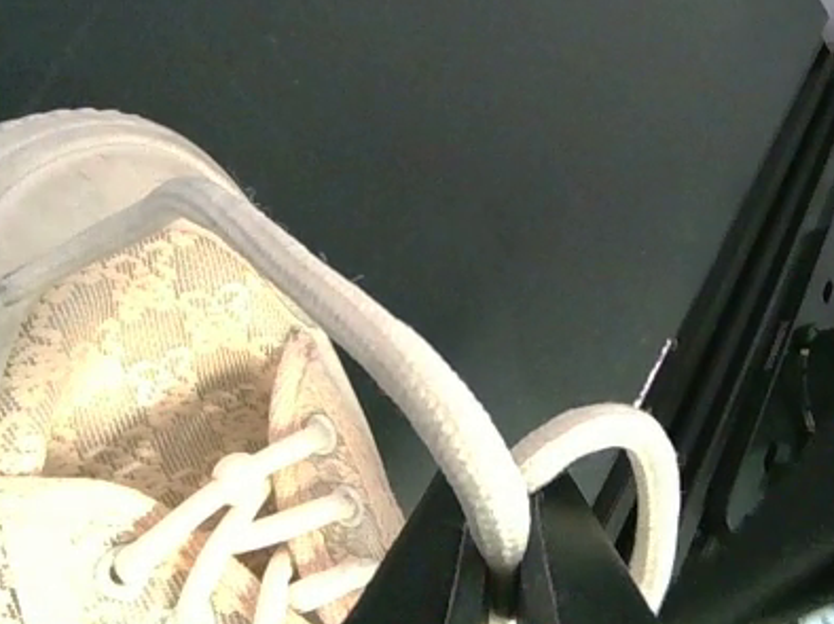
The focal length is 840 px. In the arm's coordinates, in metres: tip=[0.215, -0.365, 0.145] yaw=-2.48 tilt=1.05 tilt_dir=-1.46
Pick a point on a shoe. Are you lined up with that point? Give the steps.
Shoe: pixel (104, 502)
Going straight down, the gripper lands at: (206, 518)
Gap right in the image: about -0.017 m
Gap up in the image: about 0.002 m
Image right, in the arm's axes = (cos(yaw), sin(yaw)) = (cos(-2.48), sin(-2.48)) = (-0.789, -0.614)
Image up, in the arm's axes = (-sin(yaw), cos(yaw)) = (0.614, -0.789)
Move = gap right * image right + gap up * image up = -0.017 * (-0.789, -0.614) + 0.002 * (0.614, -0.789) = (0.015, 0.009) m
Goal = tip + move = (0.215, -0.365) + (0.015, 0.009) = (0.230, -0.356) m
Length of the move = sqrt(0.015^2 + 0.009^2) = 0.017 m
Lined up (within 0.02 m)? 0.017 < 0.02, so yes
